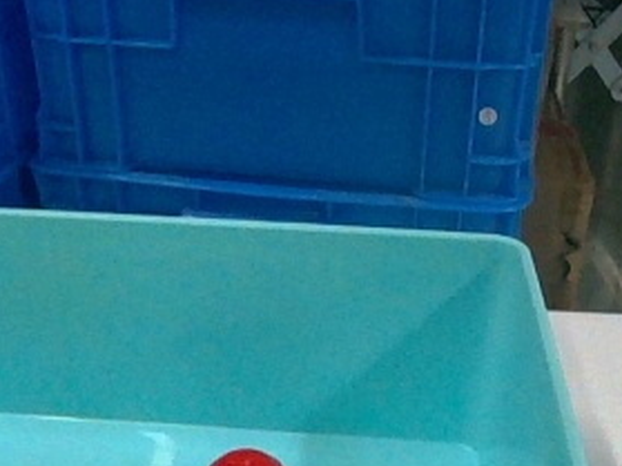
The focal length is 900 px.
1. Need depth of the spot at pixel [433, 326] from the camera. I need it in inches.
The camera is separated from the spot at pixel [433, 326] by 14.7 inches.
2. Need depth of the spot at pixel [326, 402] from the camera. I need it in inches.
The camera is separated from the spot at pixel [326, 402] by 15.3 inches.
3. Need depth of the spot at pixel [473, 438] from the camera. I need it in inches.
The camera is separated from the spot at pixel [473, 438] by 15.1 inches.
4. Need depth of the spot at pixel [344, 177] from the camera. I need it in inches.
The camera is separated from the spot at pixel [344, 177] by 21.7 inches.
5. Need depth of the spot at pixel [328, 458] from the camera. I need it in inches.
The camera is separated from the spot at pixel [328, 458] by 14.9 inches.
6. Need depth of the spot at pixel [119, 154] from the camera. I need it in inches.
The camera is separated from the spot at pixel [119, 154] by 22.2 inches.
